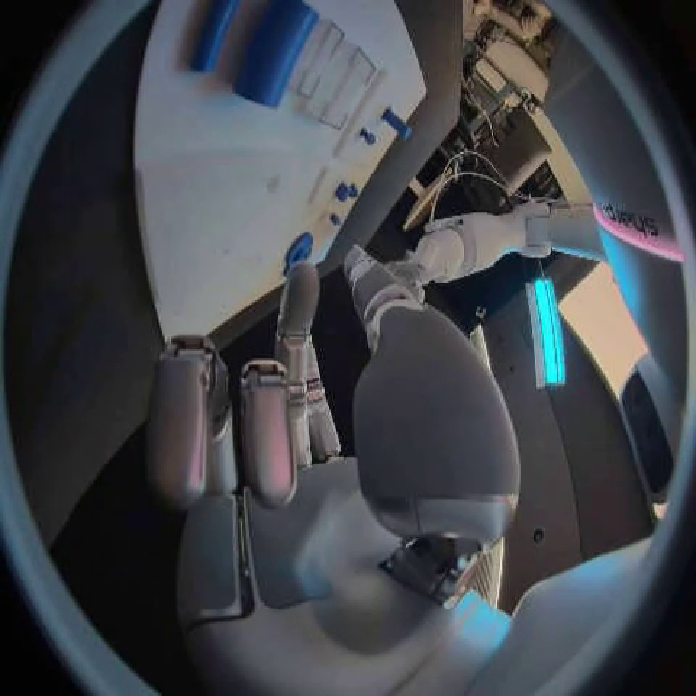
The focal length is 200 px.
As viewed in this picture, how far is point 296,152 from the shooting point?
0.160 metres

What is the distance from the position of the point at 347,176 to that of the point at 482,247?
29.7 cm

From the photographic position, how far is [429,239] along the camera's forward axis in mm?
332

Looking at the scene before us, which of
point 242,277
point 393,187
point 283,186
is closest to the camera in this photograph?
point 283,186

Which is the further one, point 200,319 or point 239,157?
point 200,319

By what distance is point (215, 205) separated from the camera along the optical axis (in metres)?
0.129

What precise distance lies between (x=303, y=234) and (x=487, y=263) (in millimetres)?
389

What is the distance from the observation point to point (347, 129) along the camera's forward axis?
181 mm

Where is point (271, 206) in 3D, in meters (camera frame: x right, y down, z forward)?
(-0.081, -0.129, 0.192)

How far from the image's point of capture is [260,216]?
188 millimetres

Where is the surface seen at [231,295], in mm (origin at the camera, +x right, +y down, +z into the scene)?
(-159, -60, 247)

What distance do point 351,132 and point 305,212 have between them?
11.3cm

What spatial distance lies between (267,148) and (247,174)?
0.026 meters

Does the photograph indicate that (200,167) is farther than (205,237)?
No

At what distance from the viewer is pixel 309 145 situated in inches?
6.50

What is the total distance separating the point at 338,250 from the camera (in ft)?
1.796

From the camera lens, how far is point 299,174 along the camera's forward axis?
0.189 metres

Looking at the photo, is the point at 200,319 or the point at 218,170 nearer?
the point at 218,170

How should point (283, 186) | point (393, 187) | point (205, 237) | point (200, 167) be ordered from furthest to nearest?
point (393, 187)
point (283, 186)
point (205, 237)
point (200, 167)

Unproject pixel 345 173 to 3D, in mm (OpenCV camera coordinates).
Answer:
(5, -216, 256)

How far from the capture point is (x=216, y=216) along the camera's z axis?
0.139 m

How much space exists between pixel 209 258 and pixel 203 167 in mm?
81

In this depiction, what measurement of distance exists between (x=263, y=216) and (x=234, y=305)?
5.13 inches
